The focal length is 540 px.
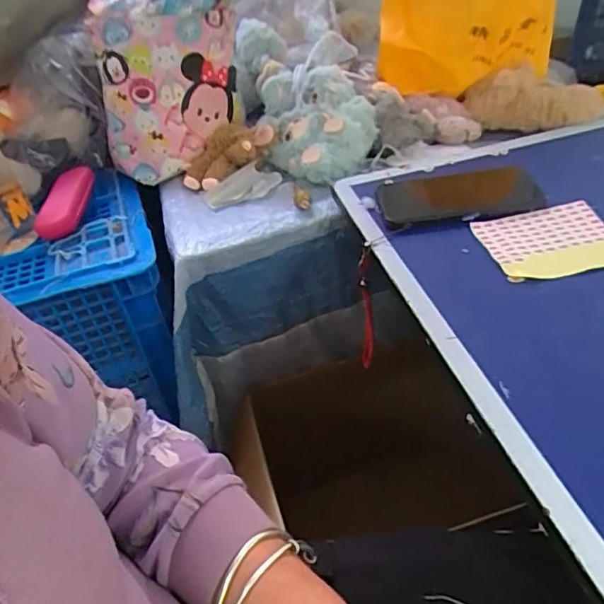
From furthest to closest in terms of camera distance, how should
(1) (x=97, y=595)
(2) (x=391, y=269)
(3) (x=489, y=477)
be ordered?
1. (3) (x=489, y=477)
2. (2) (x=391, y=269)
3. (1) (x=97, y=595)

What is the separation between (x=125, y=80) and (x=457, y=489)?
0.77 m

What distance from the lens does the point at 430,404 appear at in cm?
83.4

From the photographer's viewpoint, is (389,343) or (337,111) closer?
(337,111)

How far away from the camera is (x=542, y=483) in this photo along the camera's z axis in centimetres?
32.9

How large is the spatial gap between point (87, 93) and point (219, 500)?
0.62m

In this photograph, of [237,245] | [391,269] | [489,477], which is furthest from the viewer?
[489,477]

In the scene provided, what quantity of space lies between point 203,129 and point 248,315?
25.3cm

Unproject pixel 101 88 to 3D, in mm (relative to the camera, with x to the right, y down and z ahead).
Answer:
(-266, -283, 714)

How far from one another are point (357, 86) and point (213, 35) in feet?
0.65

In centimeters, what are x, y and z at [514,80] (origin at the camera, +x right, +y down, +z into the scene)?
(26.6, -27.8, 67.5)

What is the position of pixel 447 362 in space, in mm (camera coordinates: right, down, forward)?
(110, 46, 408)

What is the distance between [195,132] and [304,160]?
0.498ft

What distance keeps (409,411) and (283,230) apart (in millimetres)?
393

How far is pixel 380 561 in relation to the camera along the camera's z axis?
1.449 feet

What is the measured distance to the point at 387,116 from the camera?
70.6cm

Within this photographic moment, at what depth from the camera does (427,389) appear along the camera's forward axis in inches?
32.24

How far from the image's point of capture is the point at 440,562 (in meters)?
0.42

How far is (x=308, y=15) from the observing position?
2.597 ft

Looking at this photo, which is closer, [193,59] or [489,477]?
[193,59]

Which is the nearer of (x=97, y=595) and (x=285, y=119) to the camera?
(x=97, y=595)

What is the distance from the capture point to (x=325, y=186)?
2.231 feet

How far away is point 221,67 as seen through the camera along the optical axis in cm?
67.6
